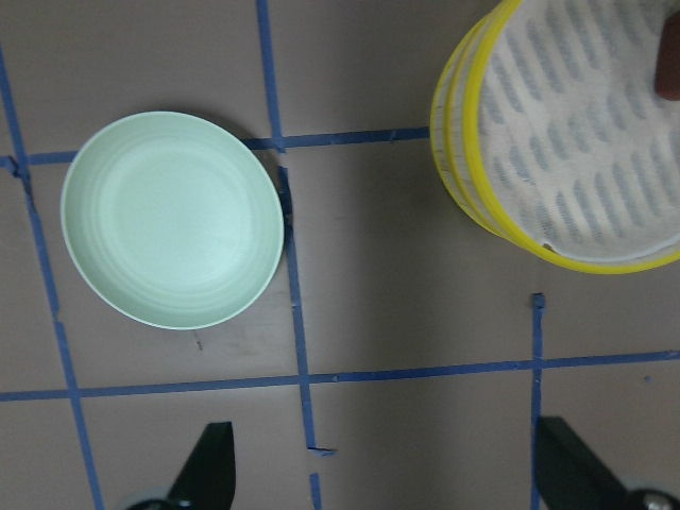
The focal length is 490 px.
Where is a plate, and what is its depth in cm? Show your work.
Pixel: (173, 218)
Edges: (90, 138), (252, 301)
Apparent size = √((252 − 90)² + (301 − 138)²) = 230 px
Actual size ≈ 20.1 cm
Distance from the camera = focal length × actual size ÷ apparent size = 490 × 20.1 ÷ 230 = 42.8 cm
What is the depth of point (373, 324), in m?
0.497
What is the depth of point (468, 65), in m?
0.345
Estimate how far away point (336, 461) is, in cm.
53.3
